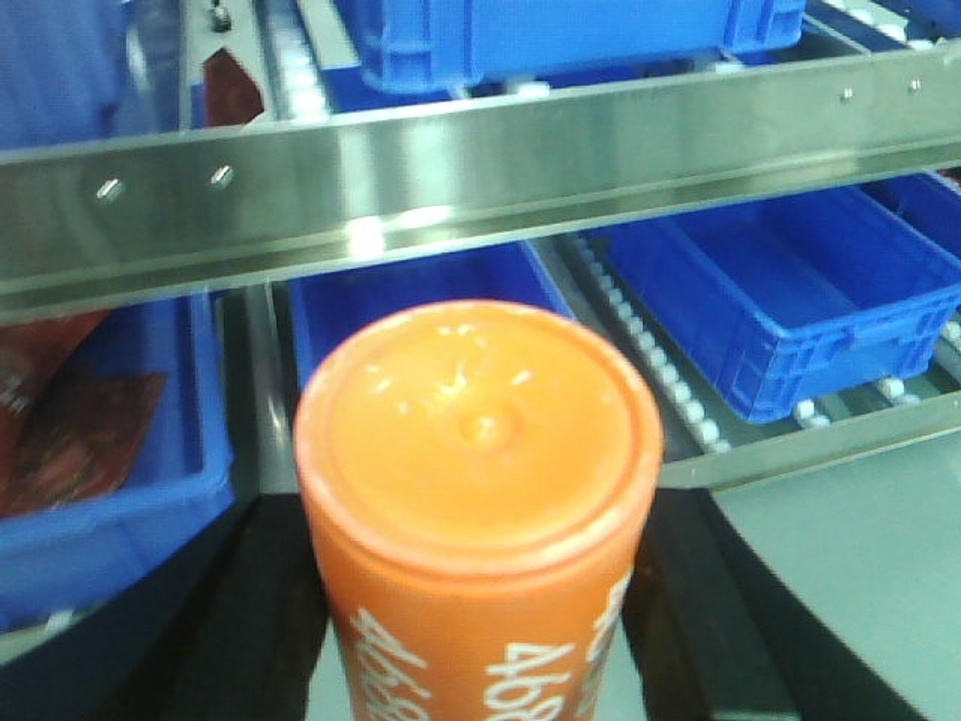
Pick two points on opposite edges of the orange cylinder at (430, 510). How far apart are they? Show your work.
Real size ≈ 4.2 cm
Endpoints: (305, 510), (649, 510)
Size in the image = 649 − 305 = 344 px
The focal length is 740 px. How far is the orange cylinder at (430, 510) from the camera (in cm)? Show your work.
Depth = focal length × real size / size in the image = 740 × 4.2 / 344 = 9.0 cm
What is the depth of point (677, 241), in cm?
104.7
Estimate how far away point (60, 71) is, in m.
0.393
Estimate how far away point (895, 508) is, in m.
1.163
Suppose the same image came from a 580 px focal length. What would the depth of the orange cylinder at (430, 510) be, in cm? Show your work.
Depth = focal length × real size / size in the image = 580 × 4.2 / 344 = 7.1 cm
